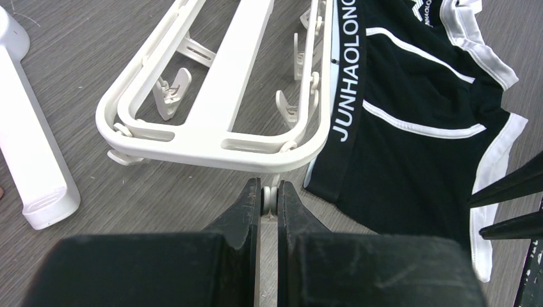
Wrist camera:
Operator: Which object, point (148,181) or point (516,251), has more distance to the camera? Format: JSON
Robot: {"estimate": "point (516,251)"}
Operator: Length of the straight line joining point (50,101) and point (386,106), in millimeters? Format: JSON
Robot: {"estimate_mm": 322}
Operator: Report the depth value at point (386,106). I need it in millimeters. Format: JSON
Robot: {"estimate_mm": 295}
